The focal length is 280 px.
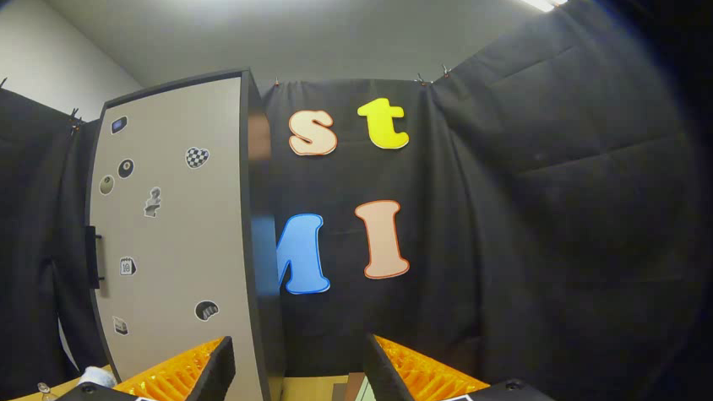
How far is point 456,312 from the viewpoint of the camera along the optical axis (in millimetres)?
846

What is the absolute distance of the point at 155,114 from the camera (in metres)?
0.458

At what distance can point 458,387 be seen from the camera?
0.080 meters

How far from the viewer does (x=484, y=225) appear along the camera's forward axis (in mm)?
838

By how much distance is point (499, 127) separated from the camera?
2.607 ft

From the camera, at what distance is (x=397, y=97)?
117.9cm

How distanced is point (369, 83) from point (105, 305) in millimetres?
1386

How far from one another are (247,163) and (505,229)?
2.538 feet

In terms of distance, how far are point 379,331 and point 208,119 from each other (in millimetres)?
925

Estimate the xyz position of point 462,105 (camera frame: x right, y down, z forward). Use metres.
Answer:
(0.437, -0.426, 0.957)

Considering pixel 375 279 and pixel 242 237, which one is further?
pixel 375 279

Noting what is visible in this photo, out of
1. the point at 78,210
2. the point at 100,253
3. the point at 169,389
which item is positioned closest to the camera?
the point at 169,389

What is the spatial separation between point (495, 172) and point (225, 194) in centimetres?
82.0

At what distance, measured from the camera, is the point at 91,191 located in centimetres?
40.1

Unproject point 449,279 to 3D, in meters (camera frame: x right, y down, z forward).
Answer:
(0.347, 0.307, 0.891)

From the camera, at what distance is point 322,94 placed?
45.66 inches

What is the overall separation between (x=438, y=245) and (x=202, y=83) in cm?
92.4

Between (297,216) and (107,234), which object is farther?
(297,216)

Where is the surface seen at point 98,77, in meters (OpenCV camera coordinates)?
(-1.965, -1.286, 1.194)

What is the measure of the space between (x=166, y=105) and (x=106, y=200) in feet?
0.937

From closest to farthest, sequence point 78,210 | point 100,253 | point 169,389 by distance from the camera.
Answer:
point 169,389 < point 100,253 < point 78,210

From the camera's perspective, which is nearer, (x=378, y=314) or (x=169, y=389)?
(x=169, y=389)

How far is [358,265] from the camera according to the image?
36.88 inches
